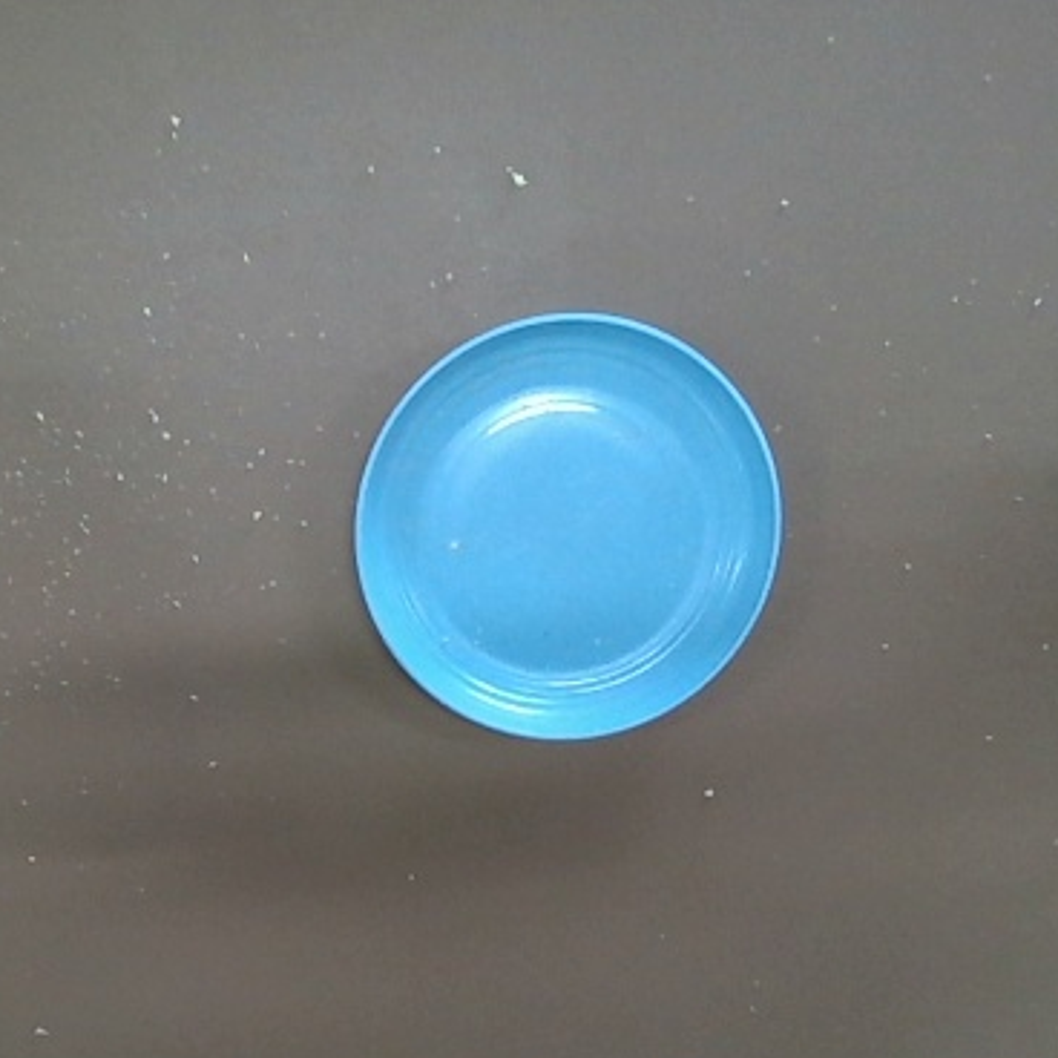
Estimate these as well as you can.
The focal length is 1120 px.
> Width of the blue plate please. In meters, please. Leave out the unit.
0.197
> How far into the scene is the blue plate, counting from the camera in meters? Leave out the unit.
0.533
